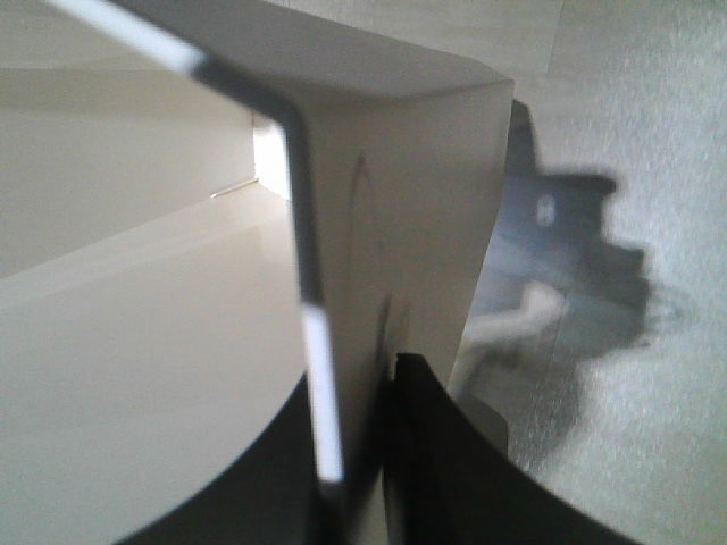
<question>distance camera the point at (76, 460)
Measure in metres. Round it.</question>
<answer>Roughly 0.24 metres</answer>
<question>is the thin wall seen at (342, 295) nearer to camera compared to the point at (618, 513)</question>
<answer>Yes</answer>
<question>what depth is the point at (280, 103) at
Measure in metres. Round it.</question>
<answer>Roughly 0.07 metres</answer>
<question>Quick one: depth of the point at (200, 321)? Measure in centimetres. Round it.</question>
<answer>Roughly 36 centimetres</answer>
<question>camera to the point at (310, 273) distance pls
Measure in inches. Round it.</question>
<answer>Roughly 3 inches</answer>
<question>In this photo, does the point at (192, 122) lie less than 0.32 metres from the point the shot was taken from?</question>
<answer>No</answer>
